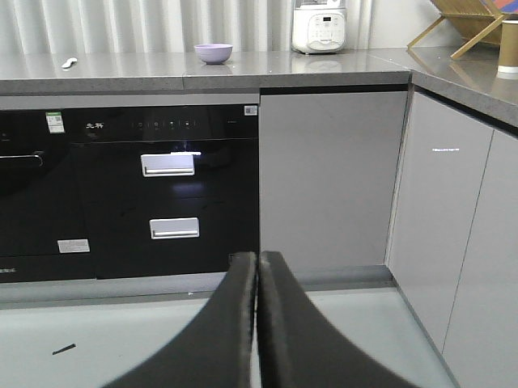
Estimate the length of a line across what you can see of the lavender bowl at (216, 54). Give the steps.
Real span ~ 11.2 cm
Opposite edges: (197, 54), (230, 54)
Span in pixels = 230 - 197 = 33 px
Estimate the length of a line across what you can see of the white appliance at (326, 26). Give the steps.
Real span ~ 20.5 cm
Opposite edges: (293, 26), (345, 26)
Span in pixels = 345 - 293 = 52 px
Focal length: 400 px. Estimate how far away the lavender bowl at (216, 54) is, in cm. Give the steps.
Distance = focal length * real span / span in pixels = 400 * 11.2 / 33 = 135.8 cm
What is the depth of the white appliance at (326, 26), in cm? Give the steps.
Distance = focal length * real span / span in pixels = 400 * 20.5 / 52 = 157.7 cm
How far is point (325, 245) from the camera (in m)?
1.46
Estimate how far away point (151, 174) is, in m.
1.30
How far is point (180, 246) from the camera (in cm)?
142.5
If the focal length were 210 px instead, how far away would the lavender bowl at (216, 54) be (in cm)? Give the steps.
Distance = focal length * real span / span in pixels = 210 * 11.2 / 33 = 71.3 cm
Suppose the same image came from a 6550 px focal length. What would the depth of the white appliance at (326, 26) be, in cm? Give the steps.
Distance = focal length * real span / span in pixels = 6550 * 20.5 / 52 = 2582.2 cm
